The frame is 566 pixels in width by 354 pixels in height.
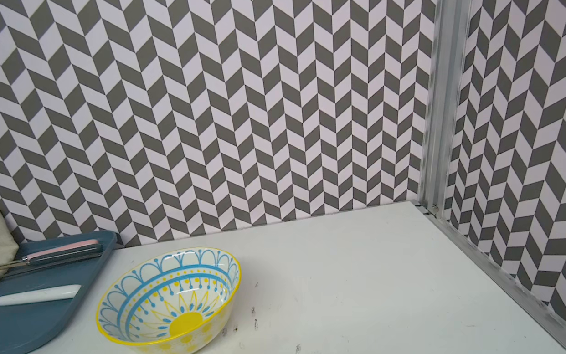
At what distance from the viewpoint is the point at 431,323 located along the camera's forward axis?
276mm

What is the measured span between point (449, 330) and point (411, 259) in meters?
0.113

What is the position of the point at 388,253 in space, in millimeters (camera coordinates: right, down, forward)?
(139, 94, 389)

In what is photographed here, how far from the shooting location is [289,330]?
28.0cm

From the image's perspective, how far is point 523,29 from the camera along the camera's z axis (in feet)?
1.161

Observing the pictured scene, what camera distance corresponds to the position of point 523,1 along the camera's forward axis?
0.353m

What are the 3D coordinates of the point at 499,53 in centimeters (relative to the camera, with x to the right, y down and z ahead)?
(26.4, -13.8, 39.3)

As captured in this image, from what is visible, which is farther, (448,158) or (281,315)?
(448,158)

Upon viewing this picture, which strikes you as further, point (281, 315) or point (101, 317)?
point (281, 315)

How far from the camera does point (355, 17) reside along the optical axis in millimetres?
456

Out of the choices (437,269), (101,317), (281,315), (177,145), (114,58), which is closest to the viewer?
(101,317)

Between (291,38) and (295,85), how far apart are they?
0.188 ft

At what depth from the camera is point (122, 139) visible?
45.9 centimetres

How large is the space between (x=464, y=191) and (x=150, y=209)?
1.623 ft

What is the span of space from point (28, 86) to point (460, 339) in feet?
1.873

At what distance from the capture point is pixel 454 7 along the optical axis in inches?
17.58

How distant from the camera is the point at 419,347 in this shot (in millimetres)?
252

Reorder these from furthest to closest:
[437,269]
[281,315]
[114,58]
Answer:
1. [114,58]
2. [437,269]
3. [281,315]

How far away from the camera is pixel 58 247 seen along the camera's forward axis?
0.439 meters

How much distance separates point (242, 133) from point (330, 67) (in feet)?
0.517

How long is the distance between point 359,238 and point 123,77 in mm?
381

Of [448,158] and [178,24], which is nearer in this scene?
[178,24]

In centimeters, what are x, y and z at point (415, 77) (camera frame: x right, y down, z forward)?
(20.6, -13.9, 49.4)
